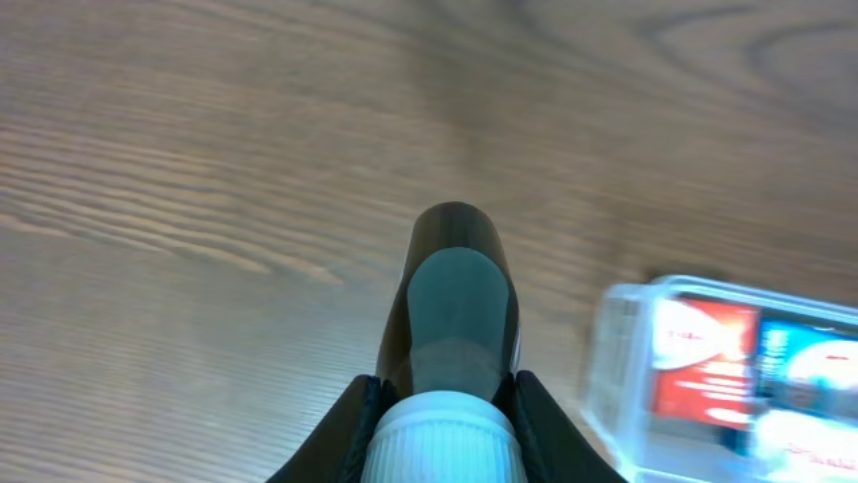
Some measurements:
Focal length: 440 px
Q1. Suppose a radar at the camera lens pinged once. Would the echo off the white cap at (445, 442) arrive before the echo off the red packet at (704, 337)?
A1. yes

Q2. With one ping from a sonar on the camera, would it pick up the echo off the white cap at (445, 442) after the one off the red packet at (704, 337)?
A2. no

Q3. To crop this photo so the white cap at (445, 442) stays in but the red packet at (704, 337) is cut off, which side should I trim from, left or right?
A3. right

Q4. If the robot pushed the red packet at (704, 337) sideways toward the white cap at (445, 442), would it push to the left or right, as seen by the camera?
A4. left

